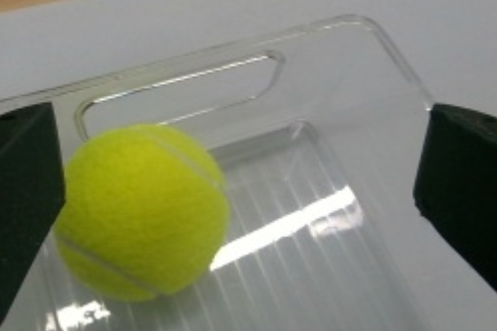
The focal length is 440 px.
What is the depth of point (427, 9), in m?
0.289
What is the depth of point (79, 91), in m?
0.150
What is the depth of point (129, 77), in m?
0.155
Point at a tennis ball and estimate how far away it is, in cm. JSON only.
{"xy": [139, 227], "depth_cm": 14.0}
